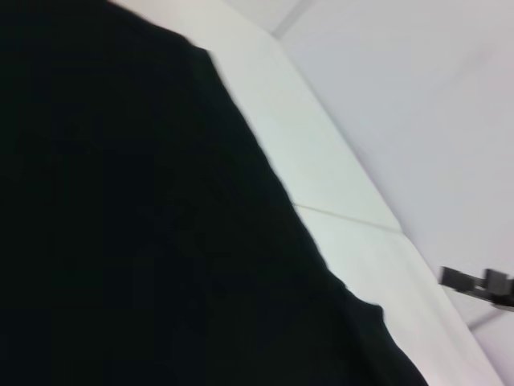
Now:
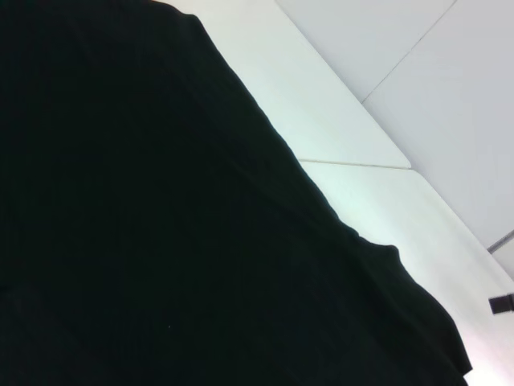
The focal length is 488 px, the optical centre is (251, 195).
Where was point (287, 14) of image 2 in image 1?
[298, 64]
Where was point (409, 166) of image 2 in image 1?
[400, 230]
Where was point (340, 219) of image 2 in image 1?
[328, 269]
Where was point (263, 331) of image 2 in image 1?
[241, 373]
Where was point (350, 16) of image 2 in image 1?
[359, 76]
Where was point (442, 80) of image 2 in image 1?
[442, 151]
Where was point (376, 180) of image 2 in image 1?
[367, 237]
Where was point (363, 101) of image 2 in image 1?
[360, 157]
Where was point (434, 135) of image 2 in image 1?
[427, 202]
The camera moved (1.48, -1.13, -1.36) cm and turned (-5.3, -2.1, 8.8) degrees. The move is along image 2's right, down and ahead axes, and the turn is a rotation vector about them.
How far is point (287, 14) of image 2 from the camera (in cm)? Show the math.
Same point in image 1: (298, 64)
Lens distortion: small
Without the rotation = (298, 64) rotated by (5.3, 2.1, -8.8) degrees = (293, 7)
Parallax in y = 7 − 14 = -7 px, too small to triangulate
Depth by eye ≈ 110.3 cm
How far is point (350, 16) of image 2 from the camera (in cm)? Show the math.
Same point in image 1: (359, 76)
Lens distortion: small
Without the rotation = (359, 76) rotated by (5.3, 2.1, -8.8) degrees = (357, 9)
Parallax in x = 357 − 350 = 7 px, too small to triangulate
Depth by eye ≈ 100.0 cm
